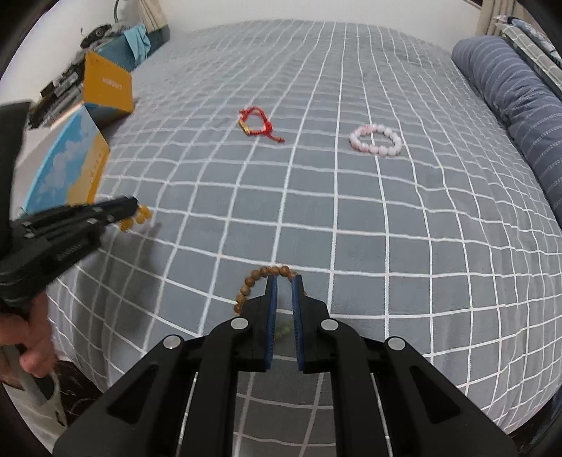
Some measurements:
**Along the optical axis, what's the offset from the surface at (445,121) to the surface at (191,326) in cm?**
About -15.0cm

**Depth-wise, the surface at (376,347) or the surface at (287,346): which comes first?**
The surface at (376,347)

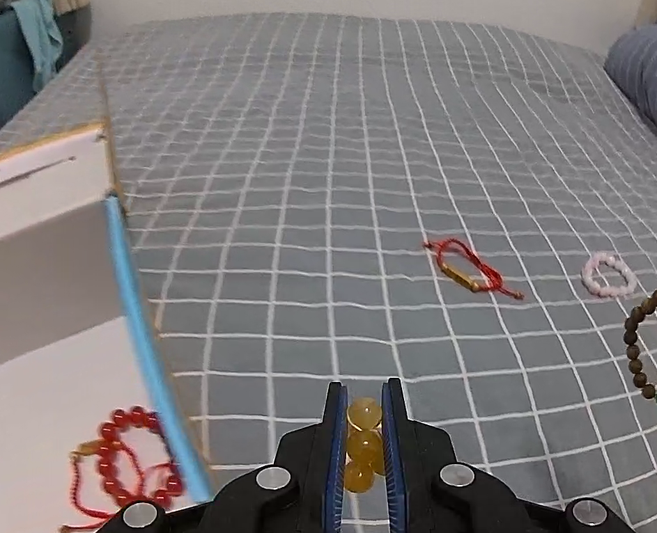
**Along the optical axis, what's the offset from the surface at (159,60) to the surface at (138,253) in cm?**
About -44.7cm

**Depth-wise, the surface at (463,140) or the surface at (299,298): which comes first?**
The surface at (299,298)

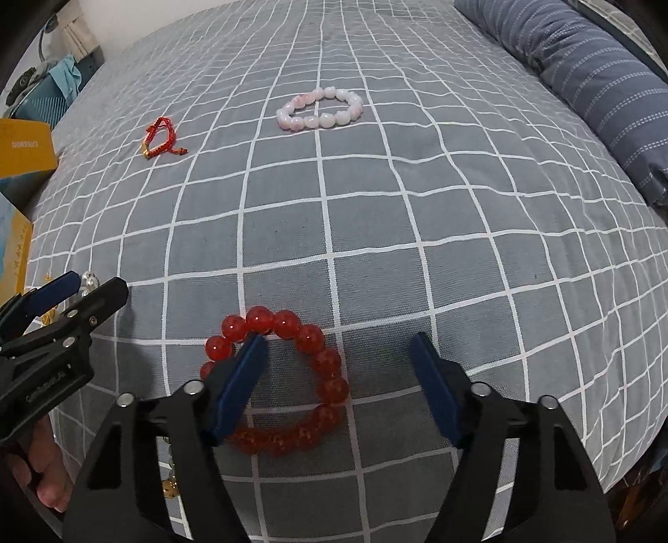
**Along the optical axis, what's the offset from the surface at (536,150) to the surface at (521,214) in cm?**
About -2.8cm

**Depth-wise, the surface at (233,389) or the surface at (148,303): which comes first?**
The surface at (233,389)

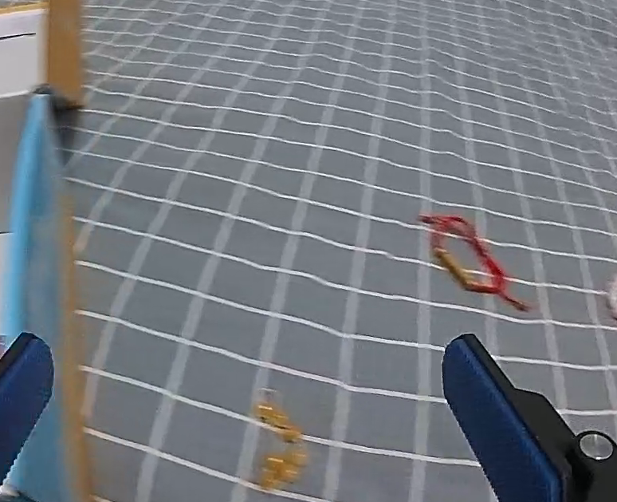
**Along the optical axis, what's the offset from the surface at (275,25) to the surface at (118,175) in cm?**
About -23.3cm

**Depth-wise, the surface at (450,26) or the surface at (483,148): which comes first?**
The surface at (483,148)

